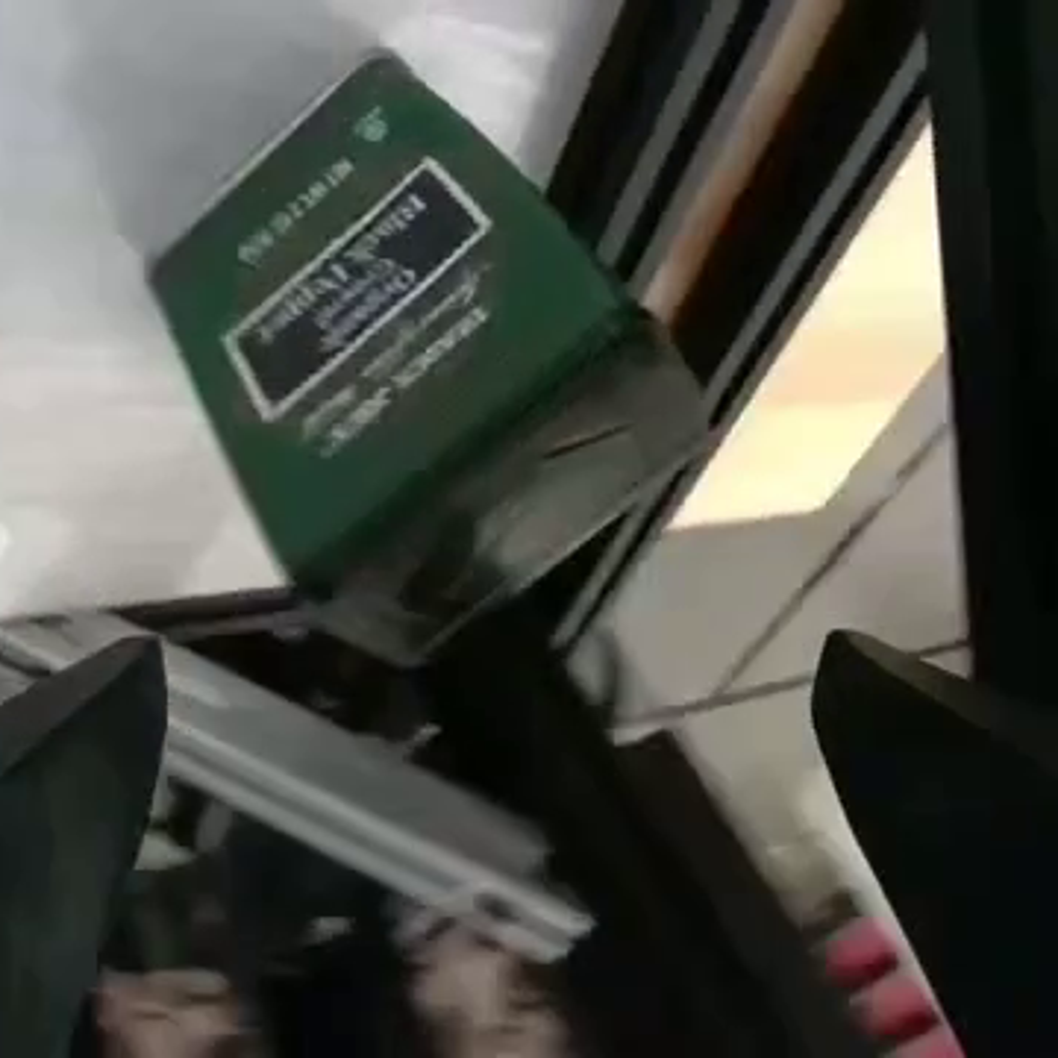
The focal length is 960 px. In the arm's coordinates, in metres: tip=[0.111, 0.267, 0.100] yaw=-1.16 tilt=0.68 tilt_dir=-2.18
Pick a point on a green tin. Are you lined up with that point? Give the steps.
Green tin: at (427, 339)
Spot straight below the gripper: (285, 265)
Offset right in the picture ≈ 0.013 m
Offset up in the picture ≈ 0.001 m
Picture right, in the arm's axes = (cos(yaw), sin(yaw)) = (cos(-1.16), sin(-1.16)) = (0.399, -0.917)
Picture up, in the arm's axes = (-sin(yaw), cos(yaw)) = (0.917, 0.399)
Move = offset right × picture right + offset up × picture up = 0.013 × (0.399, -0.917) + 0.001 × (0.917, 0.399) = (0.006, -0.012) m
Goal = tip + move = (0.111, 0.267) + (0.006, -0.012) = (0.117, 0.255) m
Distance to move = √(0.006² + (-0.012)²) = 0.013 m
Lined up (within 0.02 m)? 0.013 < 0.02, so yes
